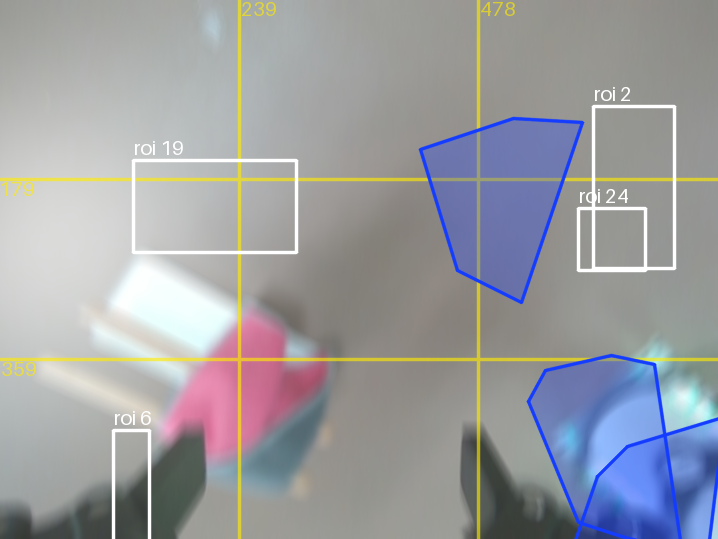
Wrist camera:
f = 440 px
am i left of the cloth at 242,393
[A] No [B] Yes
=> [A] No
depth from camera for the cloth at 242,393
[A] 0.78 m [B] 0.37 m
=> [B] 0.37 m
